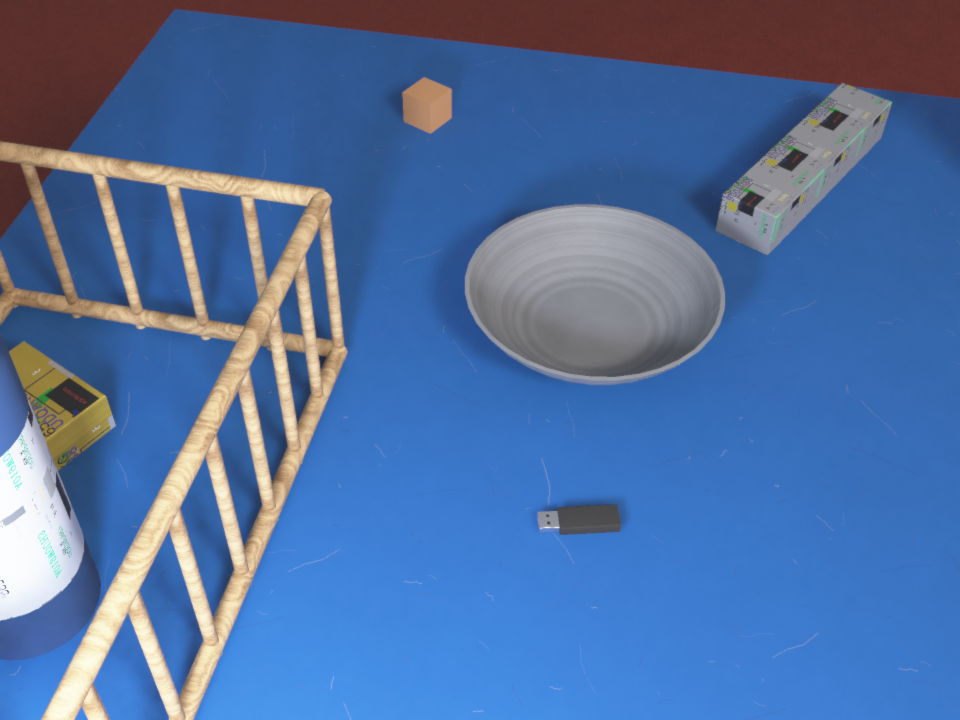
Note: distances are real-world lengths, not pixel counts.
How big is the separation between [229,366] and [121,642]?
17.3cm

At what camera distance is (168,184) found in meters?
0.689

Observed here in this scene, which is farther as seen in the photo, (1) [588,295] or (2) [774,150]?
(2) [774,150]

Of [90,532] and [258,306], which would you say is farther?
[90,532]

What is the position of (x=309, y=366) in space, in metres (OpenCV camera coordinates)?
(-0.105, 0.004, 0.712)

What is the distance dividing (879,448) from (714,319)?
13.1 centimetres

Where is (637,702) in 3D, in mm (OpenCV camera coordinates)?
(83, 179, 603)

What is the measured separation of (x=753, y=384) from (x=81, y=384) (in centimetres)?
43.1

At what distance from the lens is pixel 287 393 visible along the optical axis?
664 millimetres

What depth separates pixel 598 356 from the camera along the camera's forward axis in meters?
0.773

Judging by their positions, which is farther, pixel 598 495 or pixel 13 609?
pixel 598 495

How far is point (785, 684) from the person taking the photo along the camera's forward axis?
612 mm

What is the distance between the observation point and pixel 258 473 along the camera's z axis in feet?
2.119

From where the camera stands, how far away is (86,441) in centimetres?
71.5

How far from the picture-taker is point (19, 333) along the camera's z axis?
78.9 cm

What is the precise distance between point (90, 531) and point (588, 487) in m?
0.297

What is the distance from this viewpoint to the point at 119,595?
19.00 inches
